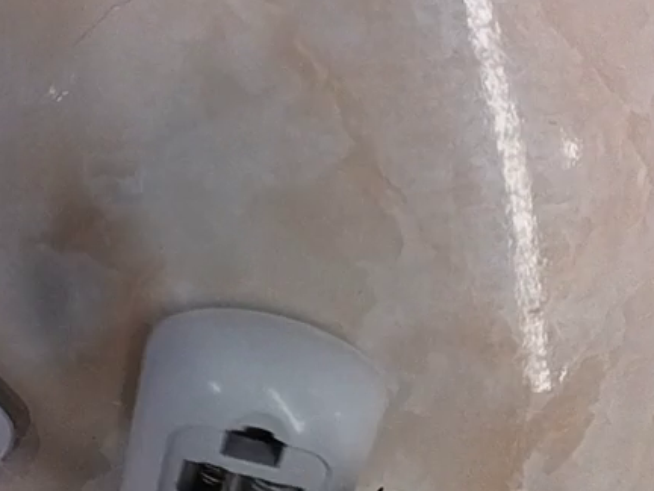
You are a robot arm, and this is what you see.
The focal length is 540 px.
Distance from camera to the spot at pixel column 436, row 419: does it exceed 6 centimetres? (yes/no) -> Yes
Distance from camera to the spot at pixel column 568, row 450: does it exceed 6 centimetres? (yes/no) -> Yes
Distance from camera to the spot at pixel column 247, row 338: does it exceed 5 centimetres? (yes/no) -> Yes
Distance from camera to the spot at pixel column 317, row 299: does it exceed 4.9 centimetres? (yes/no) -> Yes
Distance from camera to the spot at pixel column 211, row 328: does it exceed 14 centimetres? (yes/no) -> No
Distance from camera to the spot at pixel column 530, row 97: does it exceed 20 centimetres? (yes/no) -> No
